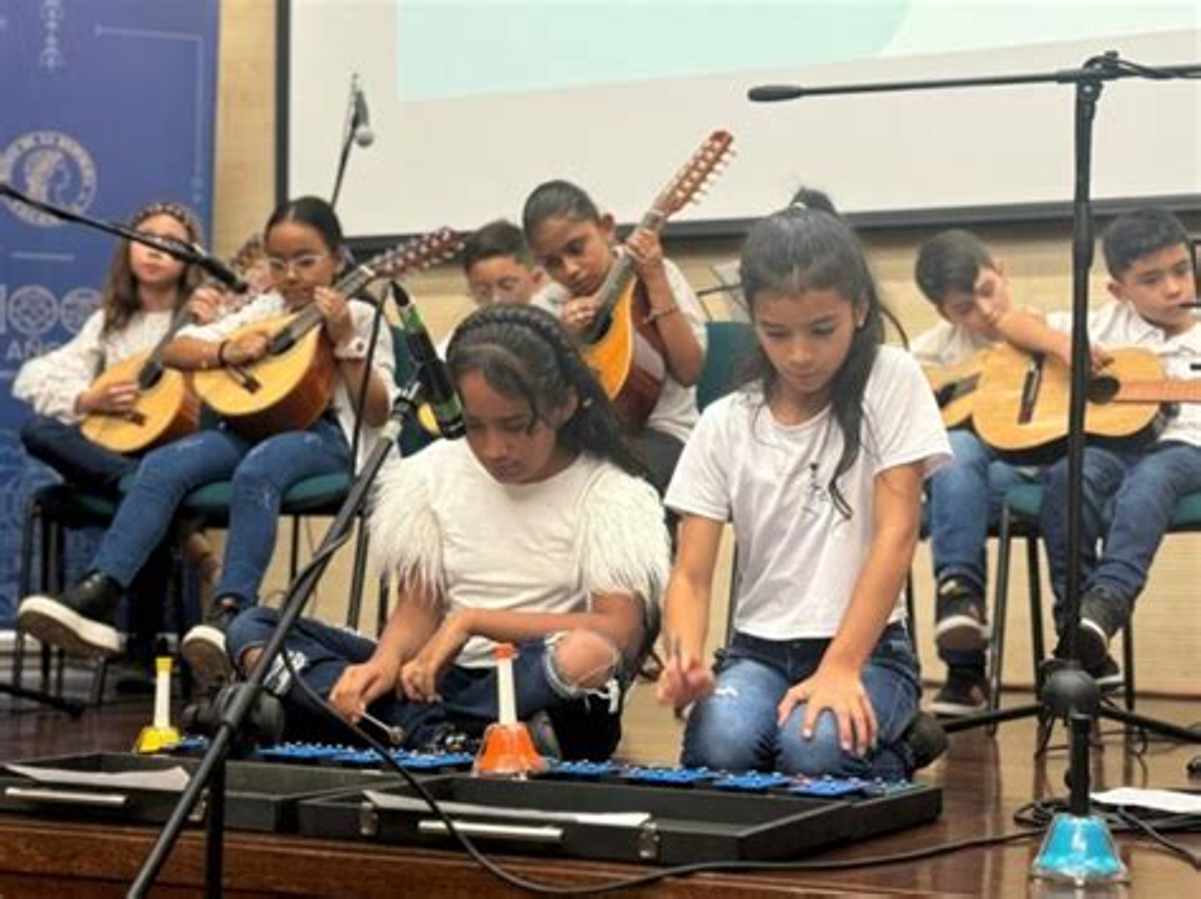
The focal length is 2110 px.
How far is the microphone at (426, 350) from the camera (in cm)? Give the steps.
Edges: (392, 281), (456, 437)
Physical size parallel to the image plane ≈ 16.9 cm
Size in pixels = sqrt((456 - 392)^2 + (437 - 281)^2) = 169 px
Distance from the camera = focal length * physical size / size in pixels = 2110 * 16.9 / 169 = 211.0 cm
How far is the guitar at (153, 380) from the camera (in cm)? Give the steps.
Edges: (185, 310), (89, 441)
Physical size parallel to the image plane ≈ 34.3 cm
Size in pixels = sqrt((185 - 89)^2 + (441 - 310)^2) = 162 px
Distance from the camera = focal length * physical size / size in pixels = 2110 * 34.3 / 162 = 446.7 cm
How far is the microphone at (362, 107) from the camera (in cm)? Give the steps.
Edges: (353, 75), (367, 148)
Physical size parallel to the image plane ≈ 14.5 cm
Size in pixels = sqrt((367 - 353)^2 + (148 - 75)^2) = 74 px
Distance from the camera = focal length * physical size / size in pixels = 2110 * 14.5 / 74 = 413.4 cm
